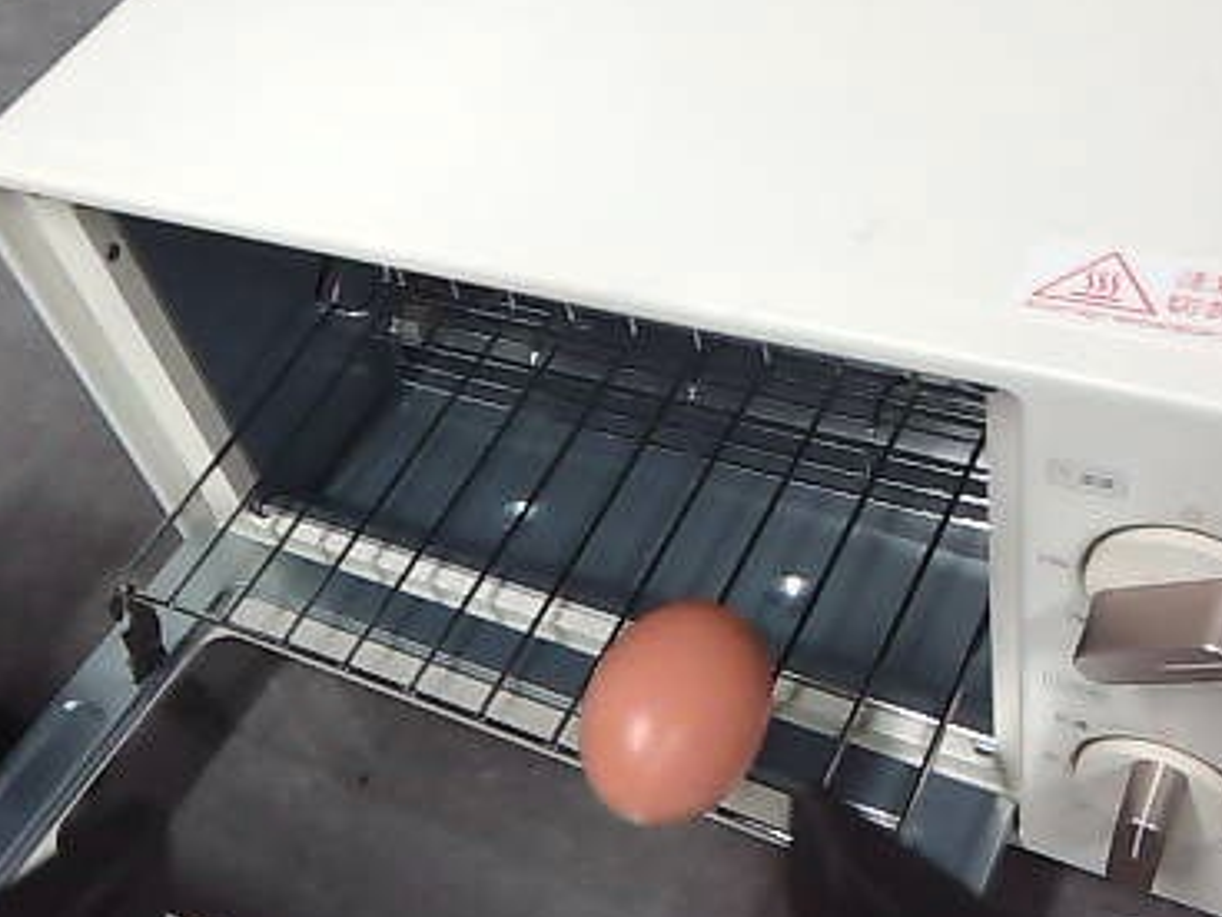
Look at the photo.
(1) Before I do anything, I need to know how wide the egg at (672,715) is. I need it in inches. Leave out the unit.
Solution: 1.8
